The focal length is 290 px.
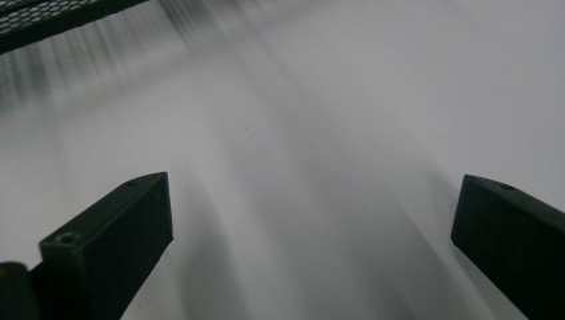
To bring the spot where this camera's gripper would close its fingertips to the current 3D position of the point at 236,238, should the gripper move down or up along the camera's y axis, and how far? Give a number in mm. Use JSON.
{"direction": "down", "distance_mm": 23}

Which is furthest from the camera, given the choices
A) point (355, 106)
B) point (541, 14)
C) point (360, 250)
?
point (541, 14)

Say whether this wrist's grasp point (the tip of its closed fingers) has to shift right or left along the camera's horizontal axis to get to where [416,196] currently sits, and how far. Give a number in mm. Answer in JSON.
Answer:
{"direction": "right", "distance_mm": 45}

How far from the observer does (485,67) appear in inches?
5.54

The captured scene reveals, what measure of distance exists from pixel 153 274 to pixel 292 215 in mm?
55

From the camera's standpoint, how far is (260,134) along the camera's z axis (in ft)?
0.42

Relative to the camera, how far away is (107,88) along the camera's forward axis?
144mm

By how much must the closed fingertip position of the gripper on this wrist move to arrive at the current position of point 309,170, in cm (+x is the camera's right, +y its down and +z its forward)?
(0.3, -0.2, 0.9)

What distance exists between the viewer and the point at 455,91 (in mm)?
135

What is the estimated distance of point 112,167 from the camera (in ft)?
0.41

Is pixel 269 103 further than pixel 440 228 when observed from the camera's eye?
Yes

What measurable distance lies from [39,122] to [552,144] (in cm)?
23.1

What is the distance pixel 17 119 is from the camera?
0.14 metres

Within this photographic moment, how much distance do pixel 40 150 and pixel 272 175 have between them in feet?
0.35

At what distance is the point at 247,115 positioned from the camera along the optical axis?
0.439 ft

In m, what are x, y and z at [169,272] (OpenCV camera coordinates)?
(-0.041, 0.041, 0.106)

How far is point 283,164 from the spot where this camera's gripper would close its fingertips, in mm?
14

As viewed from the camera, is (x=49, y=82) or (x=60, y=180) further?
(x=49, y=82)

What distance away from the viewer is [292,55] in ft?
0.49

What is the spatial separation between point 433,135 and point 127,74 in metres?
0.15

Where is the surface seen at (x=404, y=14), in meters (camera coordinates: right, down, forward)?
(0.067, -0.080, 0.158)

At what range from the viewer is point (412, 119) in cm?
13.0

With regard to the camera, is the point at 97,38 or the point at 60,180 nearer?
the point at 60,180

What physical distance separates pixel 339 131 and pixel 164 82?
8.9cm

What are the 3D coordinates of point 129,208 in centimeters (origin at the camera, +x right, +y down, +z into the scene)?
(-3.5, 1.1, 6.6)

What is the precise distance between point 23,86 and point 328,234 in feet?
0.55

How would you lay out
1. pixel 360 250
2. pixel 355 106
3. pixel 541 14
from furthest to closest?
pixel 541 14, pixel 355 106, pixel 360 250
